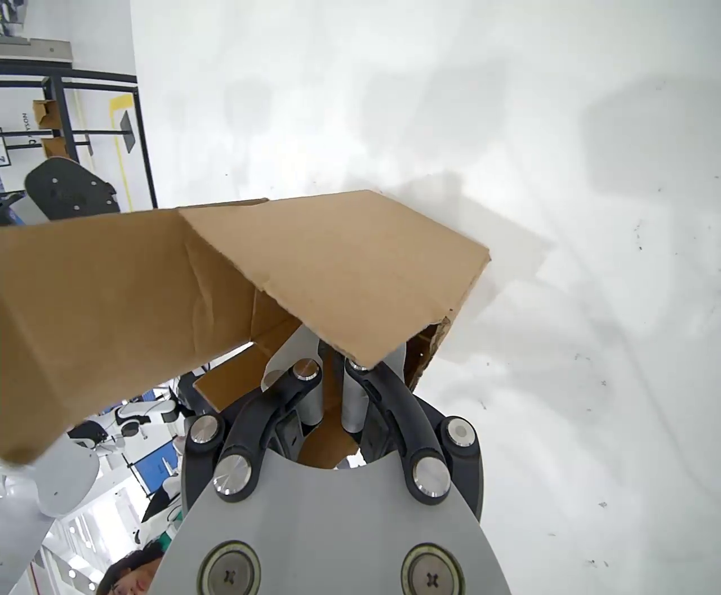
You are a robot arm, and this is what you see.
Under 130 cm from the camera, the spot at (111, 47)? No.
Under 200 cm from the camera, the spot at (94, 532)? No.
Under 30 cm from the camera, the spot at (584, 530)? Yes.
